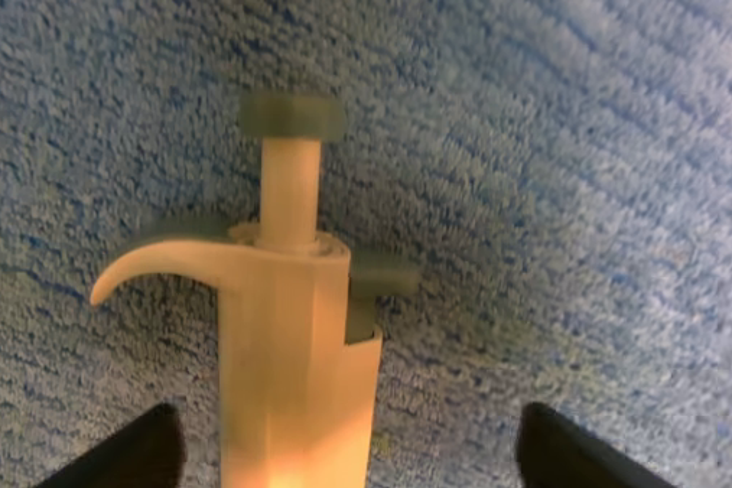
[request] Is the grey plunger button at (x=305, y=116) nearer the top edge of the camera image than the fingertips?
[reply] yes
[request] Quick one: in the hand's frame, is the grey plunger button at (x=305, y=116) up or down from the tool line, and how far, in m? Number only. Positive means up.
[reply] 0.060
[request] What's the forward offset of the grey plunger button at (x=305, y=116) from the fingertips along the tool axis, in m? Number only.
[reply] 0.021
